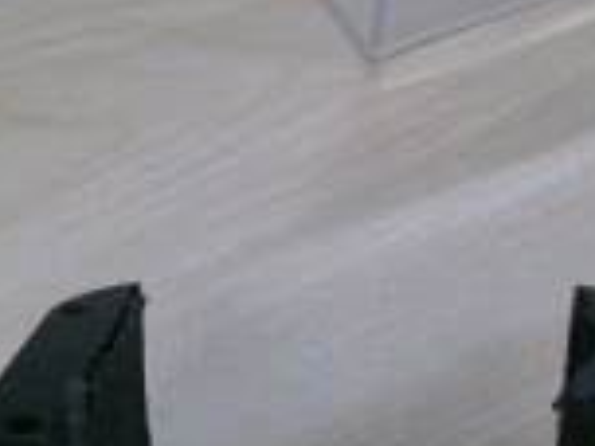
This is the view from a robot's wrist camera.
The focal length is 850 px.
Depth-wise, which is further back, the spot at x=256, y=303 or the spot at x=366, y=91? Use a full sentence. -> Depth comparison of the spot at x=256, y=303 and the spot at x=366, y=91: the farther is the spot at x=366, y=91.
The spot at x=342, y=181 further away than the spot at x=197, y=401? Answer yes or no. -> Yes.
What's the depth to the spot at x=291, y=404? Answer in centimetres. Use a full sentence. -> The spot at x=291, y=404 has a depth from the camera of 13.7cm.
